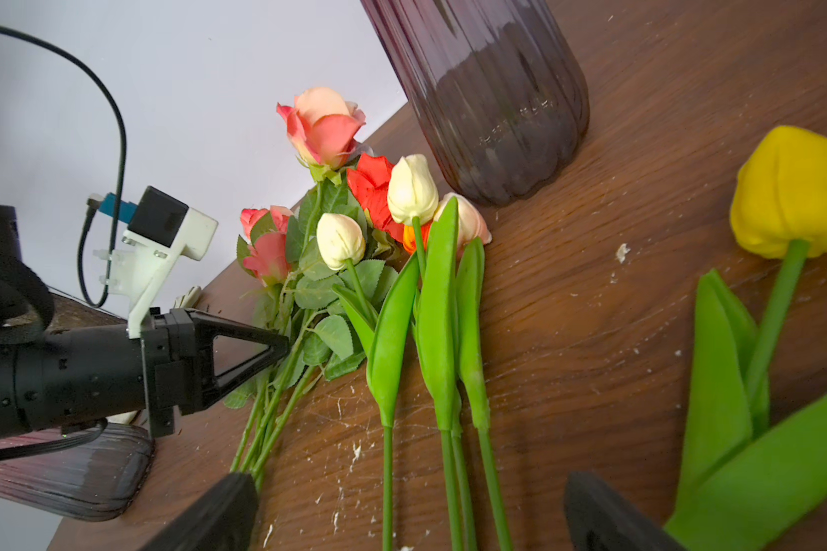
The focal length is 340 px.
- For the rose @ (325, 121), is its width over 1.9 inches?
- Yes.
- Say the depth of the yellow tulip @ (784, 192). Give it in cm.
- 11.6 centimeters.
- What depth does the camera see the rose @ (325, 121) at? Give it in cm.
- 28.6 centimeters.
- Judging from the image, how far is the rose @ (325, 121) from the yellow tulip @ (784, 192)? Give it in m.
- 0.279 meters.
